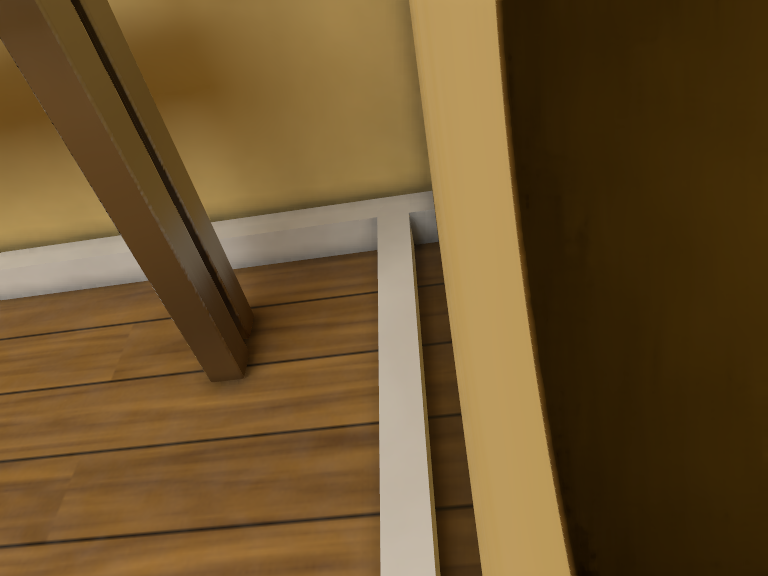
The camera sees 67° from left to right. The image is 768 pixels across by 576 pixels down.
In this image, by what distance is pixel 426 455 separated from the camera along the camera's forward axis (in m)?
0.726

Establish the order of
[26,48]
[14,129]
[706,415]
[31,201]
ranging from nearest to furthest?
1. [706,415]
2. [26,48]
3. [14,129]
4. [31,201]

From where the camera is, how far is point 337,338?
100.1 centimetres

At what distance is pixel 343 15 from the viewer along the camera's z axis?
91.9 cm

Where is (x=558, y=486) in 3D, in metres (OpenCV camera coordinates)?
(0.203, 0.231, 0.672)

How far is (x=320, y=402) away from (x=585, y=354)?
0.540m

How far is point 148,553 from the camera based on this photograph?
0.778 m

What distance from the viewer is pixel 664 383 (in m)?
0.289

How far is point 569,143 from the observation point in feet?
1.371

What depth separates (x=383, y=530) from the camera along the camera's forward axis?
0.667 meters

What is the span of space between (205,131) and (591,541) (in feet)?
2.958

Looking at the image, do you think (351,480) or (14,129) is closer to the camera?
(351,480)

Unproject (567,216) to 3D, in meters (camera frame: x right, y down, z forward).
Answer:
(0.144, -0.056, 0.453)

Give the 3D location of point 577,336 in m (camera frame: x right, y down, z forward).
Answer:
(0.158, 0.040, 0.472)

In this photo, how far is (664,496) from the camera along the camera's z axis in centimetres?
31.0

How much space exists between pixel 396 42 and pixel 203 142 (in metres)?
0.398

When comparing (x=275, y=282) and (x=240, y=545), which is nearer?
(x=240, y=545)

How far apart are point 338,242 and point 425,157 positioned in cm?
23.4

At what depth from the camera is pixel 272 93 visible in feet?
3.306

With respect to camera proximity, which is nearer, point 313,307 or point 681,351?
point 681,351

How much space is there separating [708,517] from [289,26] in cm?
90.2

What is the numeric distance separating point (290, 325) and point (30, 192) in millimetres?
597

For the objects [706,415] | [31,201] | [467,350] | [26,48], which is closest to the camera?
[467,350]
